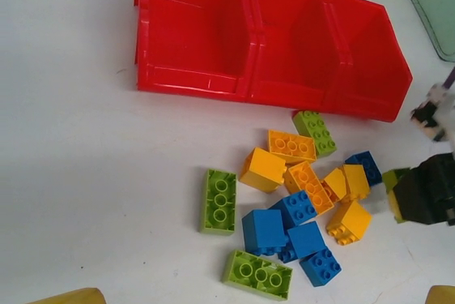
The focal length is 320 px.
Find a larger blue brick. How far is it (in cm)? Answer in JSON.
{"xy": [297, 210], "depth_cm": 33.2}
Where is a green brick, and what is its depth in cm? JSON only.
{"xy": [248, 272], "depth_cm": 30.5}
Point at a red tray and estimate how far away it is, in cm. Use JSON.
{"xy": [319, 51], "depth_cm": 43.1}
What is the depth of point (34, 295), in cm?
24.7
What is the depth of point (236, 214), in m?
0.342
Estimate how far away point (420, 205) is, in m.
0.321
